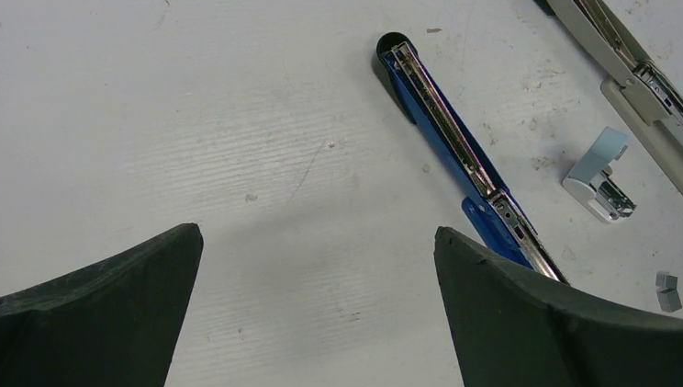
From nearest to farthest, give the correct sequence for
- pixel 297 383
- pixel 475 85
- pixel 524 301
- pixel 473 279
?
1. pixel 524 301
2. pixel 473 279
3. pixel 297 383
4. pixel 475 85

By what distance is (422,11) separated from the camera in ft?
1.03

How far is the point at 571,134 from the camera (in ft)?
1.10

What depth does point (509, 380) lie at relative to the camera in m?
0.09

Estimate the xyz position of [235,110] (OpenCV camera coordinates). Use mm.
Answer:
(-79, -61, 291)

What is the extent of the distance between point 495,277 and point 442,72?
25.4 cm

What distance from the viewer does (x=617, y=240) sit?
34.4 cm

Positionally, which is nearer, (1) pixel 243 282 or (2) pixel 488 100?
(1) pixel 243 282

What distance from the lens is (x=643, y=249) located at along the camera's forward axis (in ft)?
1.14

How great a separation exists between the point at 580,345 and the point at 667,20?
419mm

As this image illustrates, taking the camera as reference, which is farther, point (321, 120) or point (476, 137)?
point (476, 137)

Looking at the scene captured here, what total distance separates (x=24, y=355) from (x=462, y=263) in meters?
0.10

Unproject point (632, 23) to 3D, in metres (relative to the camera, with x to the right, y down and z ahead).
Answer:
(0.252, -0.147, 0.346)

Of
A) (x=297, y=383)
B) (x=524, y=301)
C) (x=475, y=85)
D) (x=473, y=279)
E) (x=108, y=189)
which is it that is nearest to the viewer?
(x=524, y=301)

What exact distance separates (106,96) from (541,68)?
1.118ft

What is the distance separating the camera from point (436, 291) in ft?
1.04

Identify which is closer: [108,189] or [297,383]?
[108,189]

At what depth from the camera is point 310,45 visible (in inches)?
11.81

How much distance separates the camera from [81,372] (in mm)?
78

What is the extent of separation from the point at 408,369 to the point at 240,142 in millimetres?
218

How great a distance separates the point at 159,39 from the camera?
28.2 cm

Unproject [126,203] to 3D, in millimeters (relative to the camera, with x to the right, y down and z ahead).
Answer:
(-154, 7, 279)

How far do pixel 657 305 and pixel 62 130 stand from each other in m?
0.50
